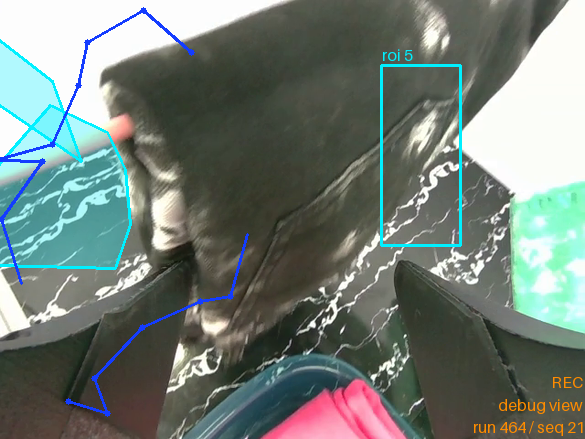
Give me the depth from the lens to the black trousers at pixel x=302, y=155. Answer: 11.5 centimetres
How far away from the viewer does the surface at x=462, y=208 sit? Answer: 59.4 centimetres
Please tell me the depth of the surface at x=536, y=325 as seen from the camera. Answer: 8.1 centimetres
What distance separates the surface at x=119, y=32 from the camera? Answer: 54.7 centimetres
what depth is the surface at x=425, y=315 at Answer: 11.4 centimetres
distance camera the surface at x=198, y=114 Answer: 9.1 centimetres
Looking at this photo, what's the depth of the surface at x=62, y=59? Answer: 52.1 centimetres
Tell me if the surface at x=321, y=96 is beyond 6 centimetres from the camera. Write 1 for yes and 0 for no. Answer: 1
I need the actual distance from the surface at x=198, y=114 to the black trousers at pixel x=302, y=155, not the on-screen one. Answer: 3.7 centimetres
